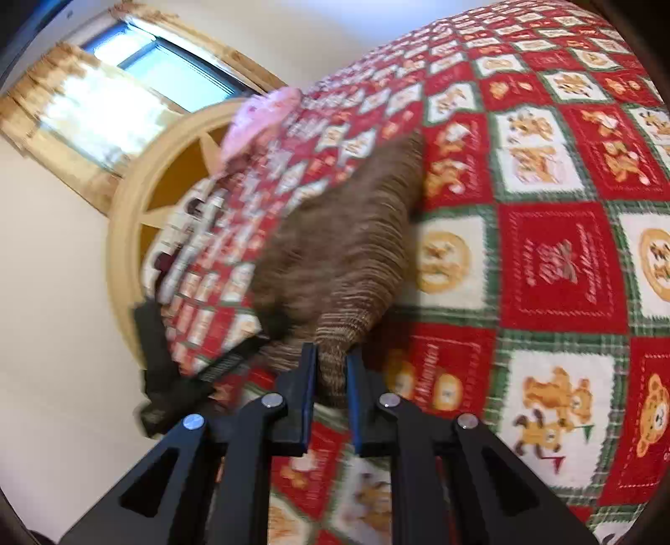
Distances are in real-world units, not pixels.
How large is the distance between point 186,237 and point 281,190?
0.587m

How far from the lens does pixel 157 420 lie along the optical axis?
0.477ft

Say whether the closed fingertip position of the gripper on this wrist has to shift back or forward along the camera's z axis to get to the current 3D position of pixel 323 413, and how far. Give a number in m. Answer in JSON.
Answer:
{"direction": "forward", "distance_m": 0.066}

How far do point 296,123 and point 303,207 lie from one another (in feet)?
2.389

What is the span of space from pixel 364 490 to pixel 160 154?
156.7 cm

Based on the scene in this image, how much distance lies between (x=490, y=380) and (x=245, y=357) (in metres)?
0.177

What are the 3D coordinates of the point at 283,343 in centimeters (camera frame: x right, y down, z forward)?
(-4.1, 5.3, 23.0)

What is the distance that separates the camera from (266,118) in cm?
104.2

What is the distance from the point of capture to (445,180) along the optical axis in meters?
0.211

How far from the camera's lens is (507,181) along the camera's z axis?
0.162 meters

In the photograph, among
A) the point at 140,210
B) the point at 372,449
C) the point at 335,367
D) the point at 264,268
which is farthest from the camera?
the point at 140,210

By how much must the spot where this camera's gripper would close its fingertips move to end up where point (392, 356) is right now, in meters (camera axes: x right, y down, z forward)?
(0.045, 0.014, 0.046)

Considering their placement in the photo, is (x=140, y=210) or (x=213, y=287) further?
(x=140, y=210)

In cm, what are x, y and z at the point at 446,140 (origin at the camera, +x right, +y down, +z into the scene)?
(13.2, -16.2, 23.0)

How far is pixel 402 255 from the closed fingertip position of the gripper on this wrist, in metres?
0.086

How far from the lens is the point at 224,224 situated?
0.790m

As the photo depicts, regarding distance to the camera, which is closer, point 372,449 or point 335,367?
point 372,449

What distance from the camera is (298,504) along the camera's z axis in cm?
17.1

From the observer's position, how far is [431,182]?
0.224 meters

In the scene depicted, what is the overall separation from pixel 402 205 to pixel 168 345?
223 mm

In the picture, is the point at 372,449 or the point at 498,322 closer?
the point at 372,449

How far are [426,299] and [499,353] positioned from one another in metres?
0.069

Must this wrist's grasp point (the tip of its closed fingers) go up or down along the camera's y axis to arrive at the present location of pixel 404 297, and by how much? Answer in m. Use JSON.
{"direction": "up", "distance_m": 0.028}

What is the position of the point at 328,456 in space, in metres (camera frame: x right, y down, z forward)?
(0.001, 0.137, 0.174)

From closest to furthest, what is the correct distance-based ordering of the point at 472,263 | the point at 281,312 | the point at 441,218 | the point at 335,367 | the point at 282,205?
the point at 335,367 → the point at 472,263 → the point at 441,218 → the point at 281,312 → the point at 282,205

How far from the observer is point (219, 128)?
1268 millimetres

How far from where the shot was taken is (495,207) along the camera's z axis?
0.164m
